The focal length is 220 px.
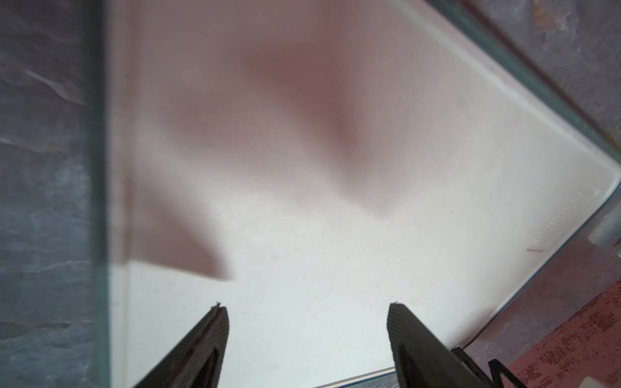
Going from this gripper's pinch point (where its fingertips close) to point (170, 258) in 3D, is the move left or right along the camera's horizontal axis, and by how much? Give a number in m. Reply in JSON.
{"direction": "left", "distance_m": 0.064}

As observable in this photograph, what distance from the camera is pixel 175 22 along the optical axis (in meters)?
0.065

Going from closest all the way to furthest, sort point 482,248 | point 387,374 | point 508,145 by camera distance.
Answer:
point 508,145 → point 482,248 → point 387,374

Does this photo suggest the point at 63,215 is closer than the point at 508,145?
Yes

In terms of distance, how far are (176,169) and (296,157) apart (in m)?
0.048

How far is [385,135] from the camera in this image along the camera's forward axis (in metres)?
0.101

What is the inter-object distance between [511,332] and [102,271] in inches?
23.47

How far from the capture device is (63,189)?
75mm

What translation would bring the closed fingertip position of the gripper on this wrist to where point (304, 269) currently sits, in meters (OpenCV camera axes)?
(-0.002, -0.011, 0.024)

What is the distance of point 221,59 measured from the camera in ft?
0.237

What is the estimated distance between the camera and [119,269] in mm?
96

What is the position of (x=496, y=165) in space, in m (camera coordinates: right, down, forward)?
(0.112, -0.015, 0.129)

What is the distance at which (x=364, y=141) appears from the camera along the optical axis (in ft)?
0.330

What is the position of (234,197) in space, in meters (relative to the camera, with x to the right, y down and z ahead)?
(-0.033, 0.002, 0.097)

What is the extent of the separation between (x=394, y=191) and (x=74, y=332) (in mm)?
170

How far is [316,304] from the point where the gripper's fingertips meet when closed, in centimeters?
4.4

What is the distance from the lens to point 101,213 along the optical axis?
0.082 meters

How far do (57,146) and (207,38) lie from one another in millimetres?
58

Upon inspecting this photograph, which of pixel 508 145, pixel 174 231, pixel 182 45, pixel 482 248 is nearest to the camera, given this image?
pixel 182 45

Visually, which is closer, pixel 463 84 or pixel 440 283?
pixel 463 84

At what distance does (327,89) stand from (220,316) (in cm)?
9.5

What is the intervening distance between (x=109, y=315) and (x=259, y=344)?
0.082 m

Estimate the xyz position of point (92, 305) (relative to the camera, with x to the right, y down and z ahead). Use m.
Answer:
(-0.099, 0.049, 0.099)

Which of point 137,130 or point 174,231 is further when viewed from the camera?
point 174,231

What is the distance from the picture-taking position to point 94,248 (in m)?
0.088

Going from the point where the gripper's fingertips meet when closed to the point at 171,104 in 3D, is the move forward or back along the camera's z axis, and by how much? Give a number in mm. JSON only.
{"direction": "back", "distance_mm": 21}

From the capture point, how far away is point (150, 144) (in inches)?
3.09
